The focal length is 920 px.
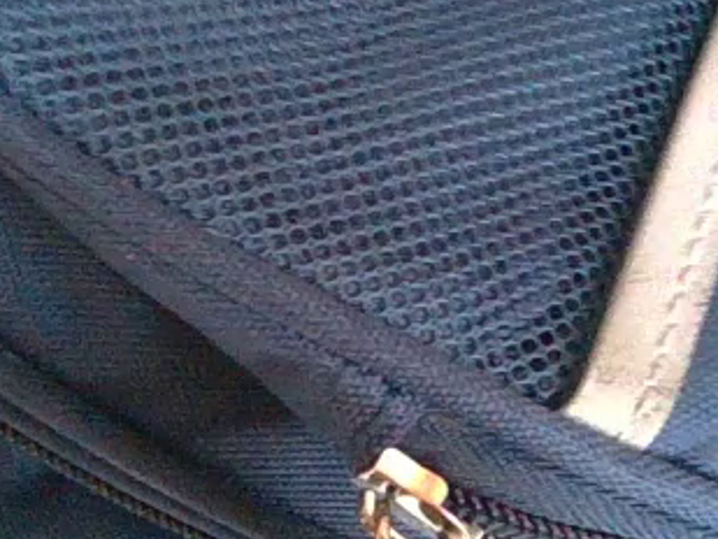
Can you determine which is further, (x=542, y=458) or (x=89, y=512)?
(x=89, y=512)

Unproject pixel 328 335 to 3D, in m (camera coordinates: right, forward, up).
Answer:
(-0.003, 0.086, -0.006)

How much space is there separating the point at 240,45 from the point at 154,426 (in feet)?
0.14

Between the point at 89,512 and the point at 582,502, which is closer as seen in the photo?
the point at 582,502

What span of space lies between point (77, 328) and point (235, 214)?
0.99 inches

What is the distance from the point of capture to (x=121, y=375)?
3.93 inches

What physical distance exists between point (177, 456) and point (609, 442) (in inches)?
1.84

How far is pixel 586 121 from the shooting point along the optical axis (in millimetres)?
102

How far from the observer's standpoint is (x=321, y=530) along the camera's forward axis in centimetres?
10.6

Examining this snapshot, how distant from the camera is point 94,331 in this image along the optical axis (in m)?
0.10

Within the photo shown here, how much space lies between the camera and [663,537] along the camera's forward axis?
9.7 cm

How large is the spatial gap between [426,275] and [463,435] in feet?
0.05

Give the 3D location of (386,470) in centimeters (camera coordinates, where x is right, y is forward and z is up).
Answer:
(0.3, 8.8, -1.9)

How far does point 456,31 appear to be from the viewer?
0.10 meters

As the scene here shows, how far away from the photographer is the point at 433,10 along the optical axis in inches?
3.96

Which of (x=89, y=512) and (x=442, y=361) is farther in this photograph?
(x=89, y=512)

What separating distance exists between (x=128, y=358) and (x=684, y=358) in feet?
0.20

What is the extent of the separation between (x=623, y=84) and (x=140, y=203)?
0.06 meters

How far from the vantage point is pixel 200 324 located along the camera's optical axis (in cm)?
8.8

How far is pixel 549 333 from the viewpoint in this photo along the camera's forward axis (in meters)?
0.09

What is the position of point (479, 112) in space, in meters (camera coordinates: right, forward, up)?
(0.013, 0.097, 0.017)
